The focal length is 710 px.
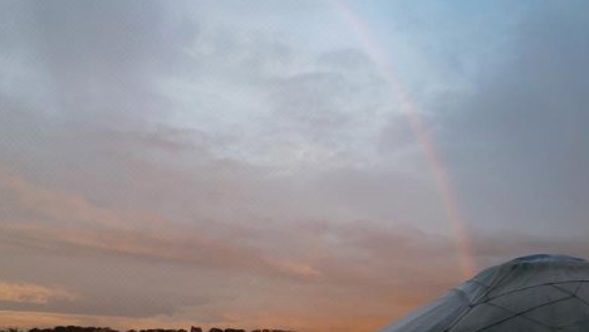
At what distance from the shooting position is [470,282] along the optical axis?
945cm

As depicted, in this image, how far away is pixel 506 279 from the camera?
9.09 m

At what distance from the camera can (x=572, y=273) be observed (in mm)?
9061

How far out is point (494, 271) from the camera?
9375mm

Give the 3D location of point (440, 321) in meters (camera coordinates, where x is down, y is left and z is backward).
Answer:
(1.84, -1.73, -8.45)

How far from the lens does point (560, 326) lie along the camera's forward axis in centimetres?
771

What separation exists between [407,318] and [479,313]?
4.06 ft

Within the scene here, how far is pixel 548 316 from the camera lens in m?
7.94

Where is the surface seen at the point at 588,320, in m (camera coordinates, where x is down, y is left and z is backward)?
(1.69, -3.23, -7.79)

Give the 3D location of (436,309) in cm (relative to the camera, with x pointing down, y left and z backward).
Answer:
(181, -179, -896)

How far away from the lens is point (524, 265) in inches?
368

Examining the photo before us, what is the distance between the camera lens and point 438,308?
29.4ft

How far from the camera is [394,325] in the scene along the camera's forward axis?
9.31 m

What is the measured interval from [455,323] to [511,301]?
775 millimetres
